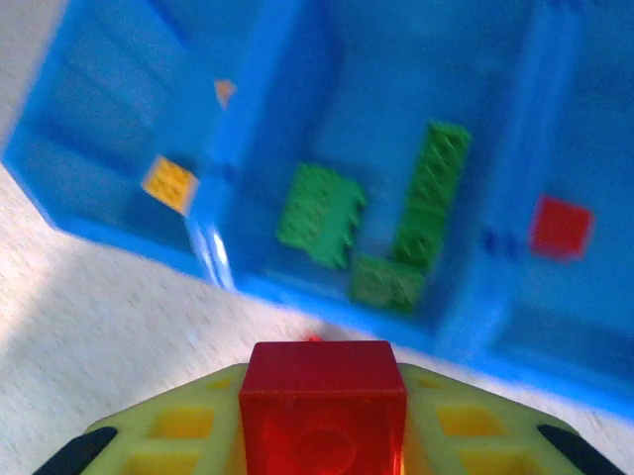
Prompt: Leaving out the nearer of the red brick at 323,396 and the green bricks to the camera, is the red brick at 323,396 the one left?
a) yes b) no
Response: b

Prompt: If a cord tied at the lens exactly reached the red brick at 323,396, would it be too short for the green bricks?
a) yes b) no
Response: a

